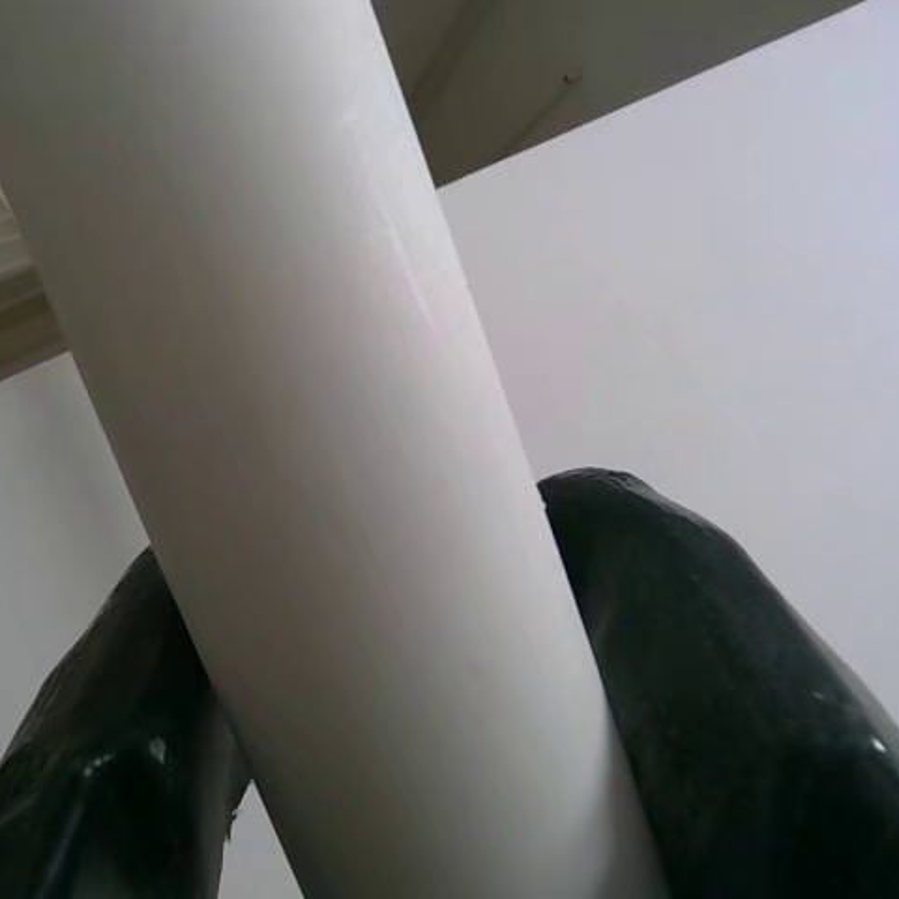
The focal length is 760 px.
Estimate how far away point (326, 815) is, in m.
0.063
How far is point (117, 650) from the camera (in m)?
0.064
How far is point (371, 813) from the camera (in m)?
0.061
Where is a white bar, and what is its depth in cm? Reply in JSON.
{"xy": [212, 167], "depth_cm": 5.6}
